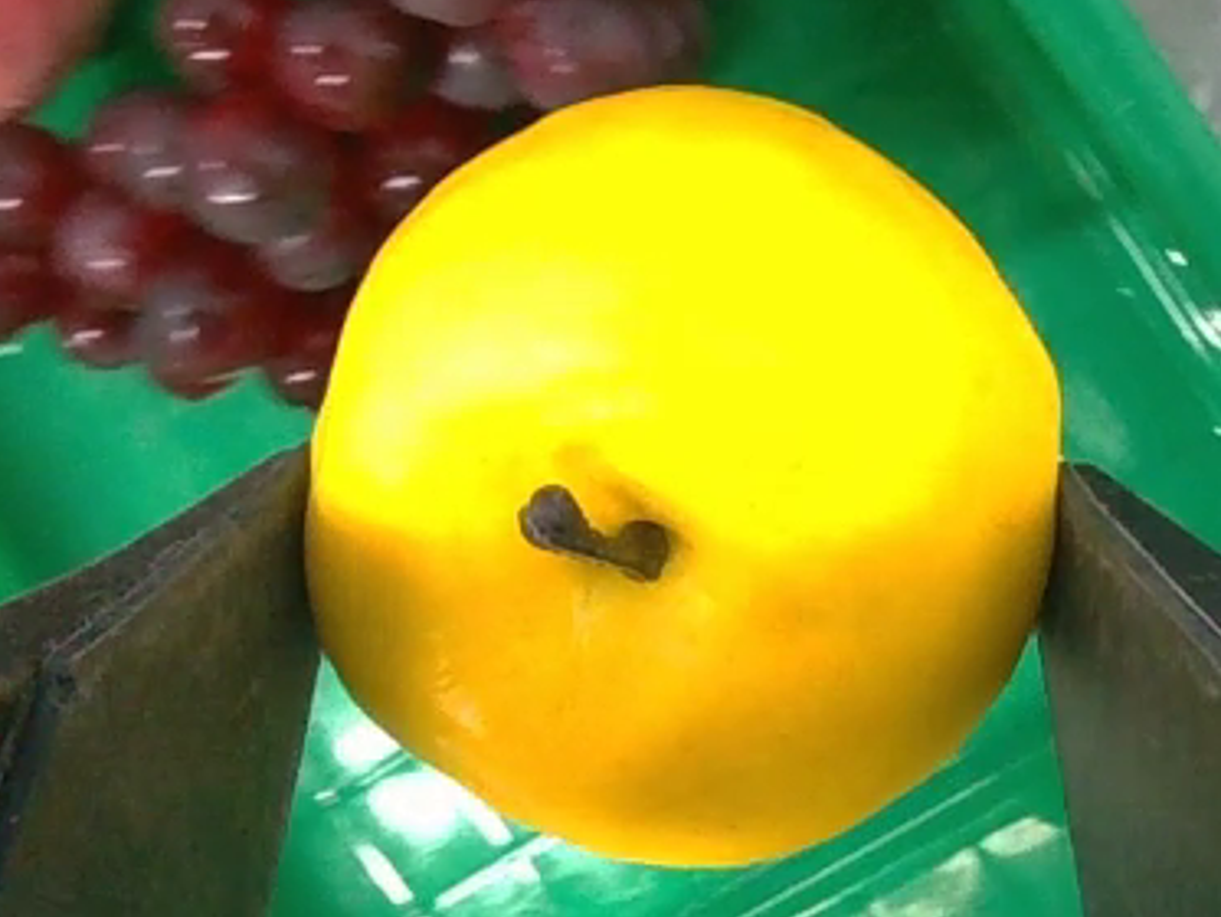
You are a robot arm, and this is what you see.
Side to side, the width of the yellow-orange fruit is about 6.8 centimetres.
The distance between the camera and the yellow-orange fruit comes out to 11.9 centimetres.
